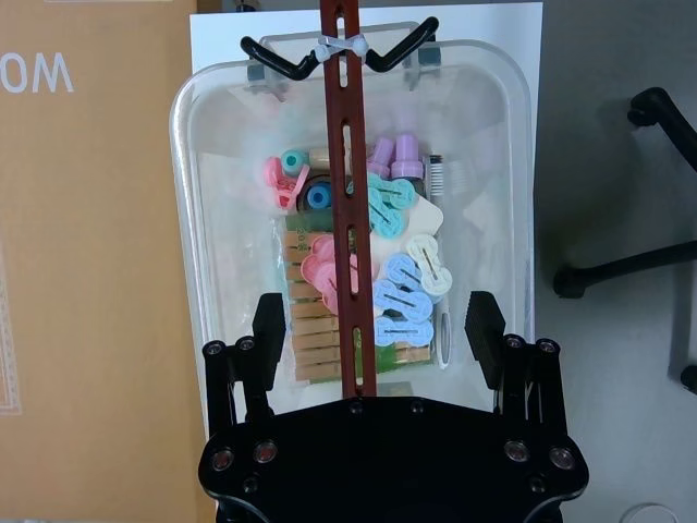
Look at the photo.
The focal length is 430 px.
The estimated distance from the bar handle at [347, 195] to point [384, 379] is 9.1 in.
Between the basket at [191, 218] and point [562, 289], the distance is 34.7 in.
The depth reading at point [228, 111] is 10.4 in.
